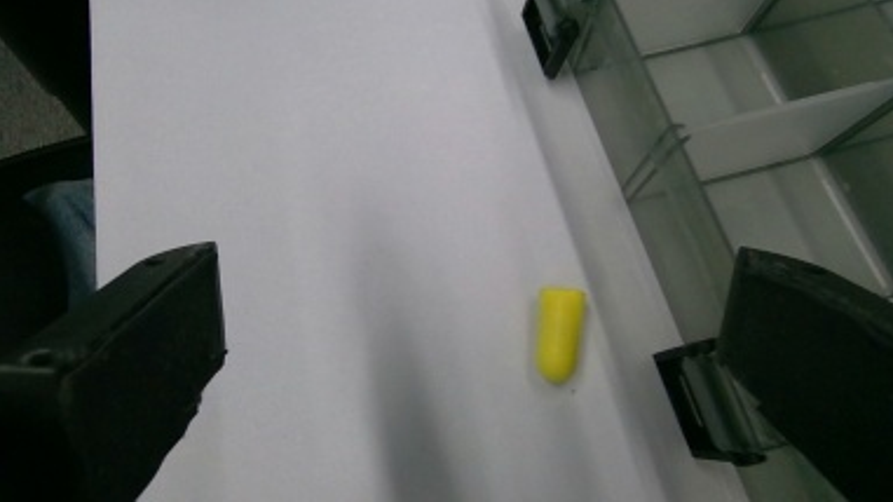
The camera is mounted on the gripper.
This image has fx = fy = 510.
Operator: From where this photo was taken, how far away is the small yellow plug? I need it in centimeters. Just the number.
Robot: 13.6
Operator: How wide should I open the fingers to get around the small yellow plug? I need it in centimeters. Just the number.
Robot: 1.3
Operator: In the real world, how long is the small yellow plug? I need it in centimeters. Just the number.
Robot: 2.5
